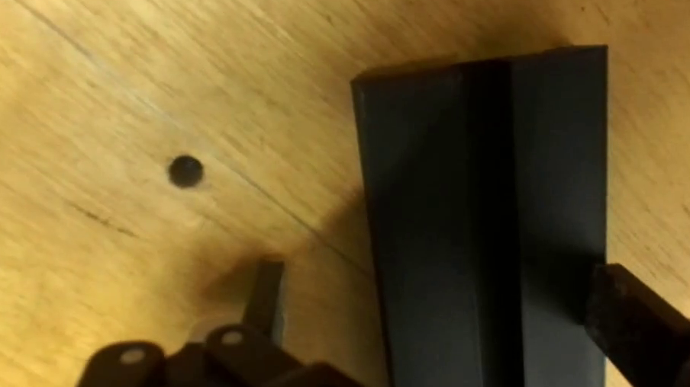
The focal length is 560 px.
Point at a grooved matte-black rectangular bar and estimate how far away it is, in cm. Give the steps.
Position in the image: (483, 130)
Edges: (370, 229), (606, 228)
Apparent size = √((606 − 370)² + (229 − 228)²) = 236 px
True size ≈ 6.0 cm
Distance from the camera = focal length × true size ÷ apparent size = 560 × 6.0 ÷ 236 = 14.2 cm
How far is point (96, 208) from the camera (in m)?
0.151
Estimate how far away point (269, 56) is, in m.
0.145
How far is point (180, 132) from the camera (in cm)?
14.8
